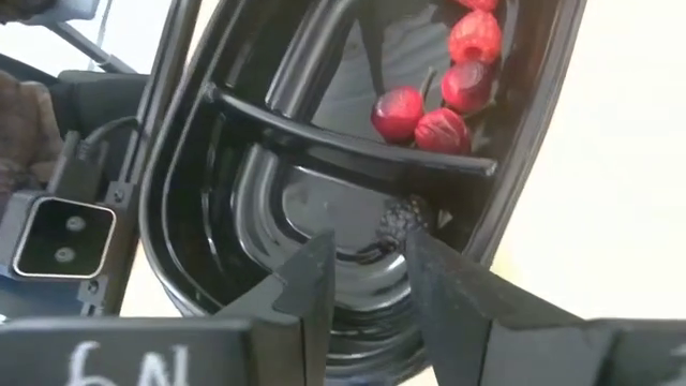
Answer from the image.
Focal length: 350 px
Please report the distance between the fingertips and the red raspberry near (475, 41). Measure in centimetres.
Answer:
11 centimetres
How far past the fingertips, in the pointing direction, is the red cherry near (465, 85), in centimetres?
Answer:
7 centimetres
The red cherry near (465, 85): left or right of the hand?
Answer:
Right
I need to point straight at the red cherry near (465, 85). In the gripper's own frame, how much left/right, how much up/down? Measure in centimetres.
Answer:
4 centimetres right; 5 centimetres up
